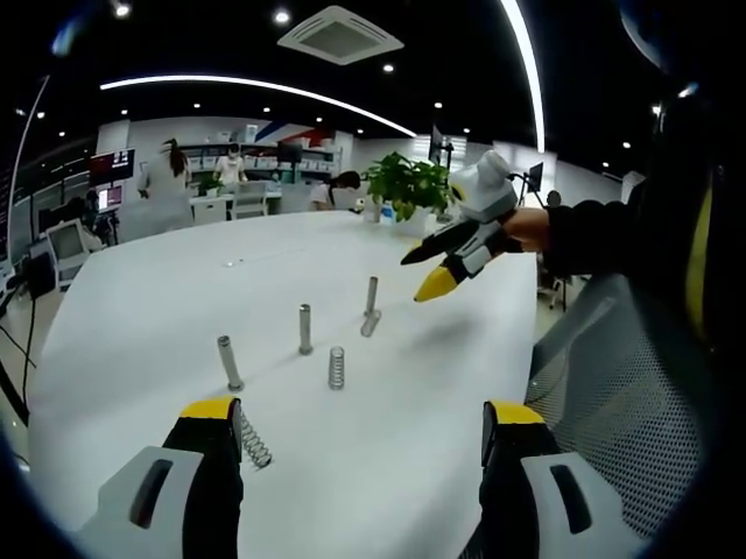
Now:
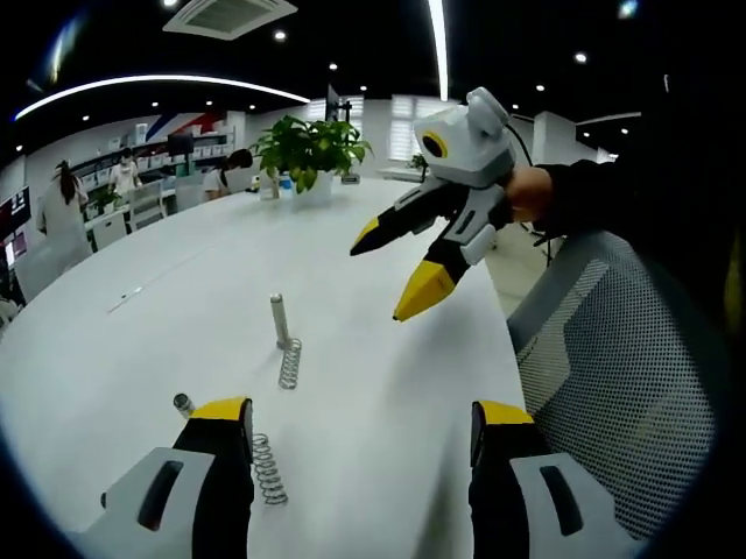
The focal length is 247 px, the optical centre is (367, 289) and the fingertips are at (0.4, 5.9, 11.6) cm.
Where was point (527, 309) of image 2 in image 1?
[550, 337]
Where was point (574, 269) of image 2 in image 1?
[589, 306]
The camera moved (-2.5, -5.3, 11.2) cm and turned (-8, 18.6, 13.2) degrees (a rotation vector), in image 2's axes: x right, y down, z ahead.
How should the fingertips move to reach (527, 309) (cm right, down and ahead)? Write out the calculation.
In image 1: (550, 337)
Lens distortion: too large to triangulate
Estimated depth ≈ 26.8 cm
Right of the camera ≈ 20.5 cm
Down from the camera ≈ 2.5 cm
From the fingertips = (right, down, depth) − fingertips = (20.5, 2.5, 26.8) − (0.4, 5.9, 11.6) = (20.1, -3.4, 15.2) cm
Between the fingers? no
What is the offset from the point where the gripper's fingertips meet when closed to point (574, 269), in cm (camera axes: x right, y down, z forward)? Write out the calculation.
In image 1: (589, 306)
Lens distortion: too large to triangulate
Estimated depth ≈ 20.8 cm
Right of the camera ≈ 23.6 cm
Down from the camera ≈ -2.3 cm
From the fingertips = (right, down, depth) − fingertips = (23.6, -2.3, 20.8) − (0.4, 5.9, 11.6) = (23.2, -8.2, 9.2) cm
Between the fingers? no
